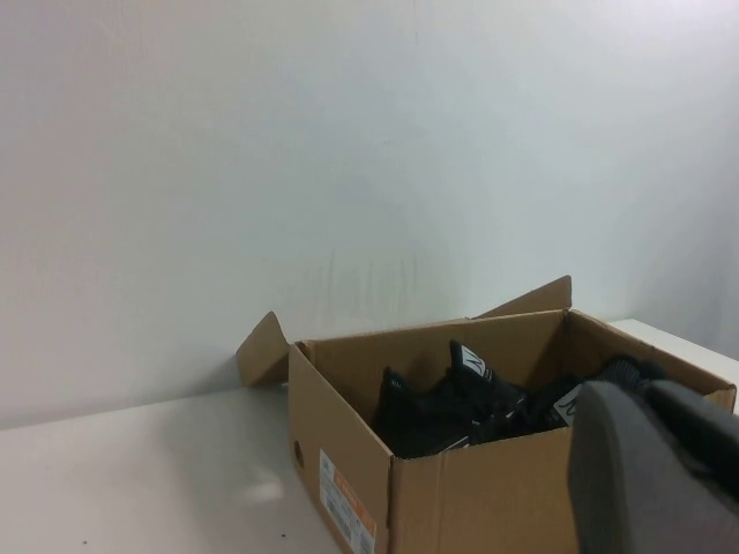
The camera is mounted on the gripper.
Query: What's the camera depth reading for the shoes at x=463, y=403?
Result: 0.610 metres
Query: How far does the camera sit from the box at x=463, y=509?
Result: 0.481 metres
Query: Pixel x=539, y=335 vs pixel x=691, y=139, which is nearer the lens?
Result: pixel x=539, y=335
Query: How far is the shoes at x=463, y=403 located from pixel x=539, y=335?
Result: 0.155 metres
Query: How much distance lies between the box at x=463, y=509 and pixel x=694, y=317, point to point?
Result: 0.799 metres
